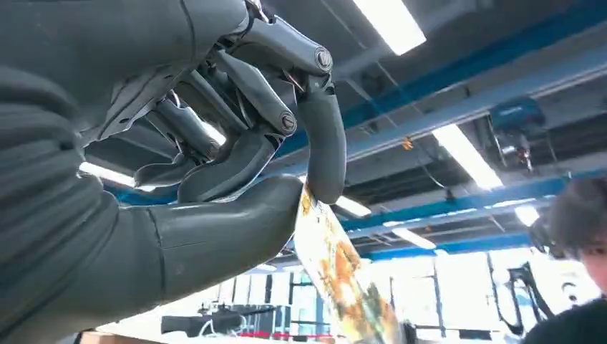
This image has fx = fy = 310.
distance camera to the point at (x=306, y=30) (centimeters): 198
